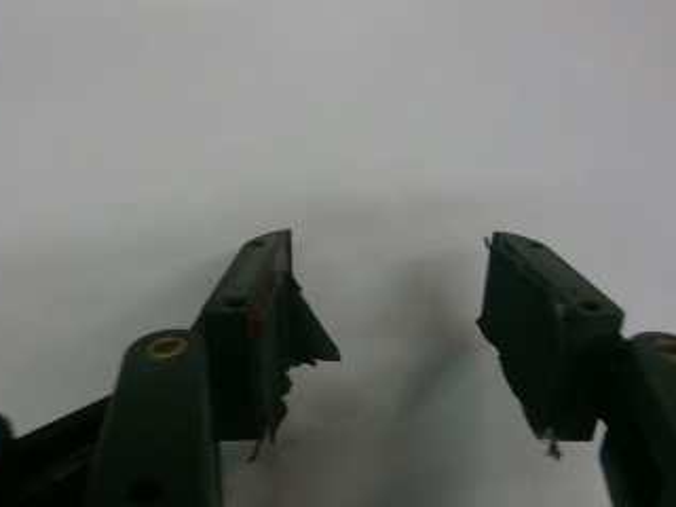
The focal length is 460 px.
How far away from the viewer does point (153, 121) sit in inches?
5.41

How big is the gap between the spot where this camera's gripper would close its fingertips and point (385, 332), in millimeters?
19

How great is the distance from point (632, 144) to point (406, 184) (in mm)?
80

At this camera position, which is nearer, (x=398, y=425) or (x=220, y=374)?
(x=220, y=374)

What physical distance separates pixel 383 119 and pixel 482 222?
0.147ft

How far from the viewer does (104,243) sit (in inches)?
4.86

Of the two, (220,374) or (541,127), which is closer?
(220,374)

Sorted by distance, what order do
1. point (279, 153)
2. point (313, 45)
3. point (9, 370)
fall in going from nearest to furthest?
1. point (9, 370)
2. point (279, 153)
3. point (313, 45)

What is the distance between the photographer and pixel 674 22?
0.183 m

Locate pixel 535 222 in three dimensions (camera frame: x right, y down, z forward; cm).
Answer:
(5.8, -0.9, 13.2)

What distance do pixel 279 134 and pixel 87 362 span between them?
0.265ft

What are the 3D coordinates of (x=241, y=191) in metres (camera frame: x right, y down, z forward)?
(-0.027, -0.018, 0.131)

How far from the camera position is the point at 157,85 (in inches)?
5.68

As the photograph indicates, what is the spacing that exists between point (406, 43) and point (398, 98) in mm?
28

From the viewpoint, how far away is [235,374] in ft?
0.247

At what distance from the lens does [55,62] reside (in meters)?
0.147

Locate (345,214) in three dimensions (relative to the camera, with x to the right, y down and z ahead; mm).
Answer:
(2, -11, 130)

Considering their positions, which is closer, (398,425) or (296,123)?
(398,425)

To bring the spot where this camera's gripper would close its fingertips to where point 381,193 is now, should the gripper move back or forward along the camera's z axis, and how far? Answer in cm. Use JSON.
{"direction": "forward", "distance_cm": 2.0}

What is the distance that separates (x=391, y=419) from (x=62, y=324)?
88 mm

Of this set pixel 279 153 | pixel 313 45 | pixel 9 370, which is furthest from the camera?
pixel 313 45

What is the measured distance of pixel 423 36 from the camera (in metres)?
0.165

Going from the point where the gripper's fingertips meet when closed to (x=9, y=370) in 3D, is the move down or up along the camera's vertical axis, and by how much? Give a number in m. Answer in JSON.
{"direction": "down", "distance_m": 0.021}

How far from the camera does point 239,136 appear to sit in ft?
0.451

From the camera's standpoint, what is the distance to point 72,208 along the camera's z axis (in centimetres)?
12.5

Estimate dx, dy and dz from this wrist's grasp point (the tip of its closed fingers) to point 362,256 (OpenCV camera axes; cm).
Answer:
(-0.6, -0.7, 1.3)

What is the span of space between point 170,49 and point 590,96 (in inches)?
5.68
